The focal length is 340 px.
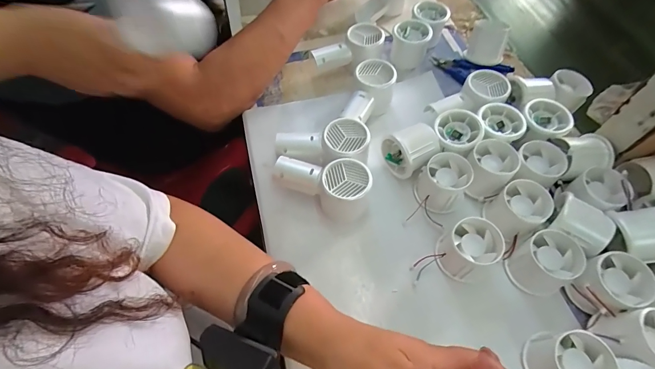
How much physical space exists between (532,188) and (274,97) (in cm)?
35.8

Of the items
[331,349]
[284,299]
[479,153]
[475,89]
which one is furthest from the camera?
[475,89]

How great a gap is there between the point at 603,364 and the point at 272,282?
28.9cm

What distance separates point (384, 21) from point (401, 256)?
1.418 feet

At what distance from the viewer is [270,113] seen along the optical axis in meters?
0.492

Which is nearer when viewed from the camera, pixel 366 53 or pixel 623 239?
pixel 623 239

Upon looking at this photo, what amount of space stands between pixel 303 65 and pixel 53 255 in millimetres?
435

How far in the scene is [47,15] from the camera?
0.286 metres

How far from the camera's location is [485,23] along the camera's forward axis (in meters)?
0.513

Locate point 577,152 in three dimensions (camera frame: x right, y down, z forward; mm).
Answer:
(286, -37, 391)

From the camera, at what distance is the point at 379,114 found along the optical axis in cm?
48.3

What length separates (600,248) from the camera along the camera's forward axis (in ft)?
1.111

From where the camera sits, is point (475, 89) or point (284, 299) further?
point (475, 89)

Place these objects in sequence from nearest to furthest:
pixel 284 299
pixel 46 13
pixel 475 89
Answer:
pixel 284 299, pixel 46 13, pixel 475 89

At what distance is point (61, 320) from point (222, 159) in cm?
70.4

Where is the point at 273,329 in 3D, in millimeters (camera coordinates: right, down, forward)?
(-41, 110, 259)

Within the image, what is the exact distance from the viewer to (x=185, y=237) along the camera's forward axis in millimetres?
315

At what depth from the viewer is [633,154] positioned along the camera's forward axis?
0.387 metres

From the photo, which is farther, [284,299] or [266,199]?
[266,199]

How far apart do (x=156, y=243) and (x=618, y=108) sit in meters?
0.500

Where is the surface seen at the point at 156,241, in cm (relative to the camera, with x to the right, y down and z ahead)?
(-15.2, 5.1, 30.3)

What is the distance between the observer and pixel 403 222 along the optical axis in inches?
15.70

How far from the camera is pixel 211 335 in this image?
0.268 metres
